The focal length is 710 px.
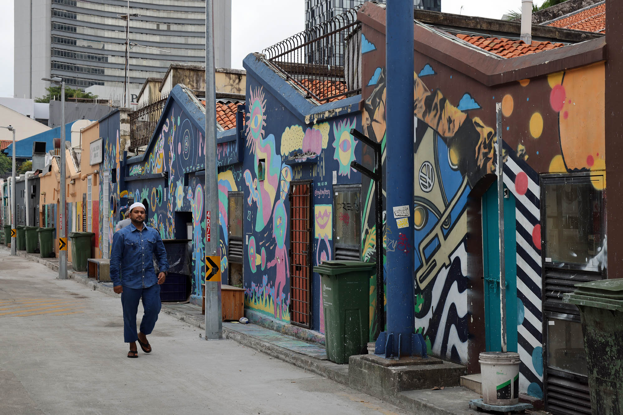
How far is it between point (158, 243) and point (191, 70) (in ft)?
45.8

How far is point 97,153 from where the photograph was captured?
25.6 metres

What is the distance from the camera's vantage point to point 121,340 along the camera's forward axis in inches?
417

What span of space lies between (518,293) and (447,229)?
1266mm

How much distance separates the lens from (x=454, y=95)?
24.7ft

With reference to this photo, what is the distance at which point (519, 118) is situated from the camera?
6578mm

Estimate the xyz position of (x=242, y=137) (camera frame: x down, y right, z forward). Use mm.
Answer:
(-1317, -1300, 13273)

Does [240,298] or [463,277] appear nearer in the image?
[463,277]

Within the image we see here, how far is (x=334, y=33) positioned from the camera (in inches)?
425

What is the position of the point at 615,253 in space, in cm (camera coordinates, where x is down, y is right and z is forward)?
(36, 238, 554)

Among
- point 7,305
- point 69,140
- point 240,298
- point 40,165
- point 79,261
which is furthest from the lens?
point 69,140

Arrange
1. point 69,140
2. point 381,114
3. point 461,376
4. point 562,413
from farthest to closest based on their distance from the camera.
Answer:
point 69,140
point 381,114
point 461,376
point 562,413

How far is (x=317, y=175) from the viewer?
1045cm

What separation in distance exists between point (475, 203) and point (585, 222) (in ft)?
5.01

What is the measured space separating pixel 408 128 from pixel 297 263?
13.8 feet

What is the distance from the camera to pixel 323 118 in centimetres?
1017

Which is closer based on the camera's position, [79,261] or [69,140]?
[79,261]

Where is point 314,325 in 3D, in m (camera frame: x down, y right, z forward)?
(1.75, 0.05, 10.47)

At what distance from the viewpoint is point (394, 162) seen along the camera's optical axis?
24.5 ft

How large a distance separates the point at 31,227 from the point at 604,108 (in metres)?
33.7

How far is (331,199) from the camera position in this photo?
33.1 ft

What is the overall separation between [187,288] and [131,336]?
6.74 metres
